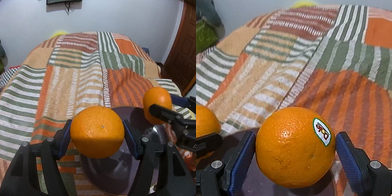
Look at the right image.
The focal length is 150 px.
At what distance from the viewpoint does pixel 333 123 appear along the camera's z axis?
0.214 m

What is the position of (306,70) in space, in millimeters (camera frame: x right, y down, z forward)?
(25, -53, 297)

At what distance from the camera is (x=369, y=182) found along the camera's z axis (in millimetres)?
60

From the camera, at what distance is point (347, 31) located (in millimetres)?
383

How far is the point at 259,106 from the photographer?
24.8 centimetres

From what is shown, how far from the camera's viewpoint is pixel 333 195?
0.441 feet

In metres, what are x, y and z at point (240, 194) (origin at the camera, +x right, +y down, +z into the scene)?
(-0.069, 0.125, 0.160)

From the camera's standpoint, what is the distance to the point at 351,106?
234 mm

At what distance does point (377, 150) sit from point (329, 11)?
45.5cm

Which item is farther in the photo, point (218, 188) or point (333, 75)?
point (333, 75)

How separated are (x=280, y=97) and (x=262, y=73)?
0.351 ft

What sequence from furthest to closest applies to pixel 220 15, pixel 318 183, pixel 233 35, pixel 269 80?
pixel 220 15 → pixel 233 35 → pixel 269 80 → pixel 318 183

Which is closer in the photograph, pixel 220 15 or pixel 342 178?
pixel 342 178

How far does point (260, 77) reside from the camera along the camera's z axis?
33.1cm

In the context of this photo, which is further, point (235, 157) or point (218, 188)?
point (235, 157)

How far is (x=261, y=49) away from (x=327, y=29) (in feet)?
0.662

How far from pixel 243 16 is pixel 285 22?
1.086m

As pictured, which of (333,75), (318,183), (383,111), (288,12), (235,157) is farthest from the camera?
(288,12)

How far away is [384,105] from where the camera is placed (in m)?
0.219

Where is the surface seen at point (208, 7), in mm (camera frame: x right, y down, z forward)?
(-828, -862, 1105)

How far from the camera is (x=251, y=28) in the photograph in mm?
435

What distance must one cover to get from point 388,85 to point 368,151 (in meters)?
0.172

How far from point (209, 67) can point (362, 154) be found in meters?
0.394
